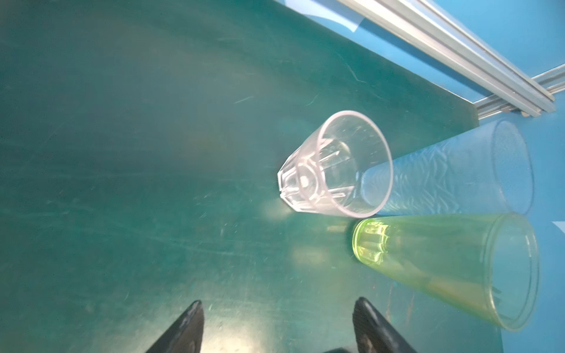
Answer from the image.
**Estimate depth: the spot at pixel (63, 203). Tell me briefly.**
It's about 15.1 centimetres away.

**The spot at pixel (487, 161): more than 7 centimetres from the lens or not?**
yes

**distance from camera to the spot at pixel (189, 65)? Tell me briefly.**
Estimated at 20.0 centimetres.

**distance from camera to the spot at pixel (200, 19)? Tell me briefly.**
20.9 centimetres or so.

